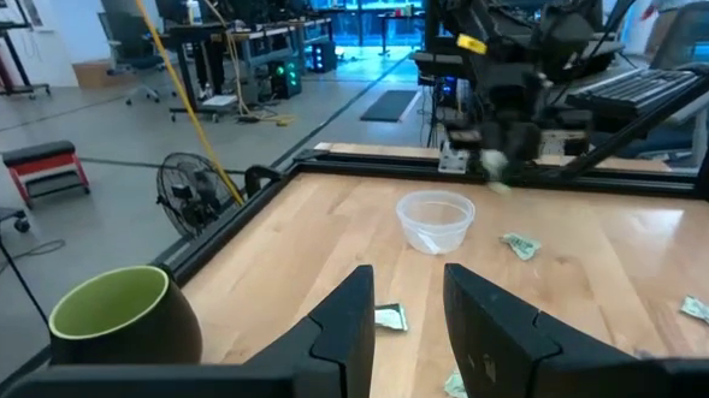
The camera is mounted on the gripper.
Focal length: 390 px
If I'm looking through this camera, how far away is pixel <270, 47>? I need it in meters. 5.180 meters
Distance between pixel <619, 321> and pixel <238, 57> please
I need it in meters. 5.184 meters
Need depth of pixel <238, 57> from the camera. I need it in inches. 193.4 inches
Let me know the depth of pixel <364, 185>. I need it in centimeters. 74.2 centimeters
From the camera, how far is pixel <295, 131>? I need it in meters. 3.961 meters
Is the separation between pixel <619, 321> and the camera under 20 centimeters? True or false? false
